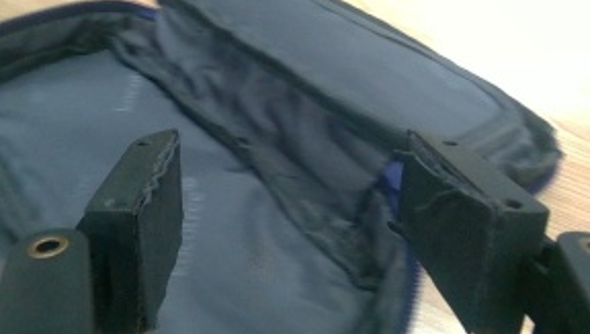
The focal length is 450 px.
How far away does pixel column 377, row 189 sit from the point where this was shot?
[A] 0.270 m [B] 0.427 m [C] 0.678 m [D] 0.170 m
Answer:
D
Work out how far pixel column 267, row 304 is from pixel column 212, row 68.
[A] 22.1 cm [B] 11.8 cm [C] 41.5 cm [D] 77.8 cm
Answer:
B
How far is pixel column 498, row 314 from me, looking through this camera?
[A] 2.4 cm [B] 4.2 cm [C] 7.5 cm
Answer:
C
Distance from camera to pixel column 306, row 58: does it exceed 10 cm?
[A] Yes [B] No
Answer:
A
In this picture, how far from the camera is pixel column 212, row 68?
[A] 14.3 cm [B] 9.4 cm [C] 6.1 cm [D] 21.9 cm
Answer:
D
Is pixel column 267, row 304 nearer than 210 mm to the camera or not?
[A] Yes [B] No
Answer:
A
